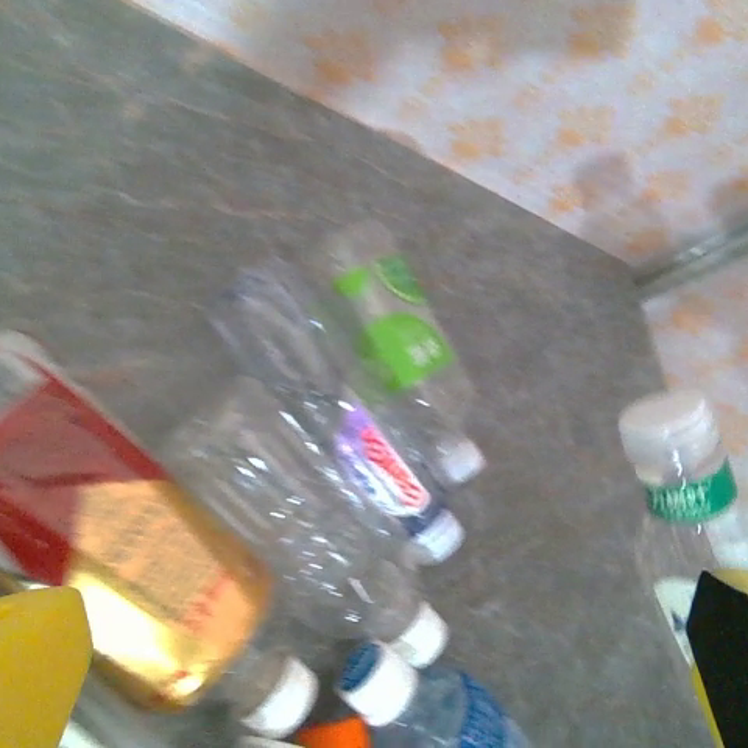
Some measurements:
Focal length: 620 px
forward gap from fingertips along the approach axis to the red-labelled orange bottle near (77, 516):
9 cm
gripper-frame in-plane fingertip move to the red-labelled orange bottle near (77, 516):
left by 10 cm and down by 6 cm
